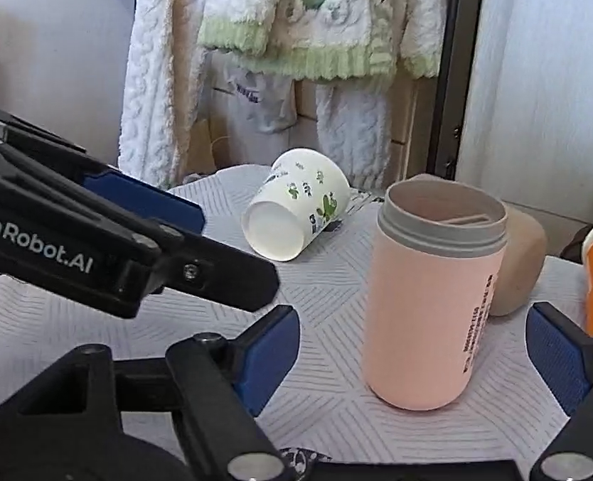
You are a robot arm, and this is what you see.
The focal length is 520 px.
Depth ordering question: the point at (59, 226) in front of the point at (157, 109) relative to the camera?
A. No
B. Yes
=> B.
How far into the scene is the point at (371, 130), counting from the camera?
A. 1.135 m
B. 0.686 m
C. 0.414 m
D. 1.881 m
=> A.
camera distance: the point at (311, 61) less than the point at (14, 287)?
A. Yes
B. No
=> B.
